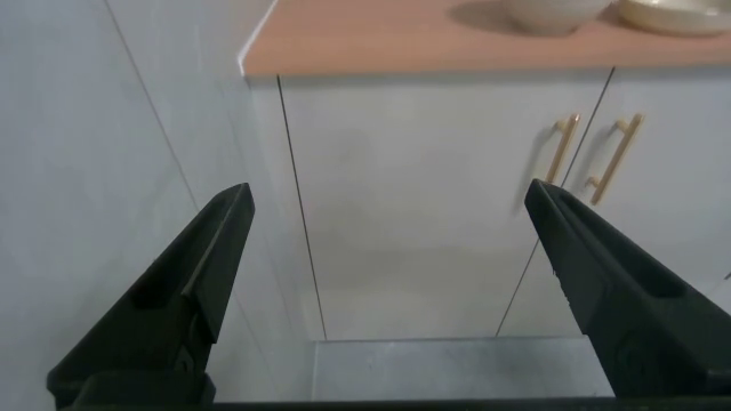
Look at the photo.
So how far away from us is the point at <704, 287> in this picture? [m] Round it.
0.63 meters

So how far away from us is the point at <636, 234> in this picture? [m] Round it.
0.54 meters

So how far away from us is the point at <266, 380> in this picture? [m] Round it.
0.50 meters

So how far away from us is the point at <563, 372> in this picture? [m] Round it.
0.82 meters

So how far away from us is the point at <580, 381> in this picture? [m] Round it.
0.82 meters

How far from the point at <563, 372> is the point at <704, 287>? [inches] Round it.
13 inches

